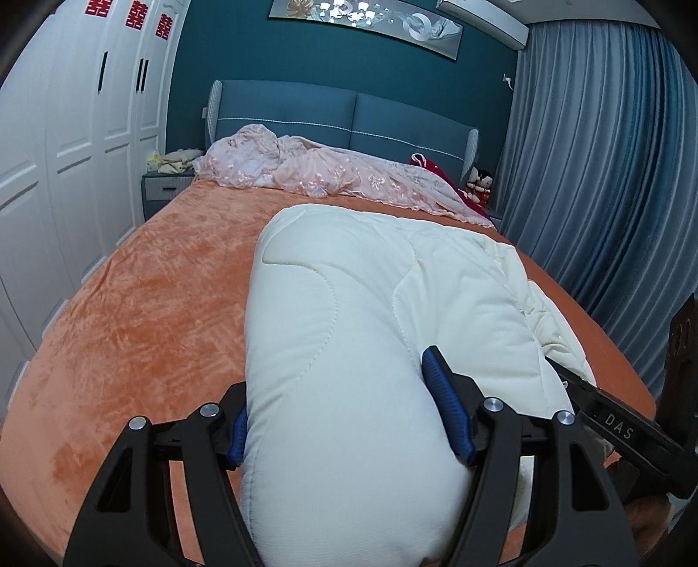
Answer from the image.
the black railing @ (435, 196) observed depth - No black railing in view.
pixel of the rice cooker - Not visible.
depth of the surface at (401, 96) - 1.54 m.
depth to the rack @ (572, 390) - Not visible.
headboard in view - Yes.
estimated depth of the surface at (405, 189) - 1.39 m.
